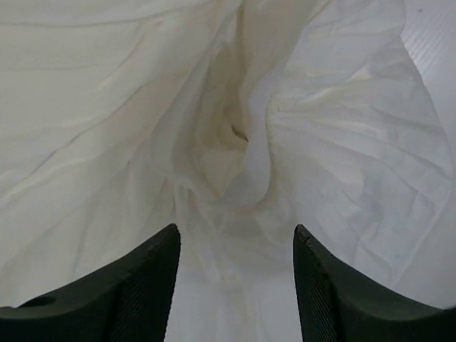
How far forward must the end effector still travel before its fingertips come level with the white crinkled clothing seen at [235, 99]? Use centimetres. roughly 11.1 cm
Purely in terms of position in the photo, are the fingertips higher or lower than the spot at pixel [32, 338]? higher
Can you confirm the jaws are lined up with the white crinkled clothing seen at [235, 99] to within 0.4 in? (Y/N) N
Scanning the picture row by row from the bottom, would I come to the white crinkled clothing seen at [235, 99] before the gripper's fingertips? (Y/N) N
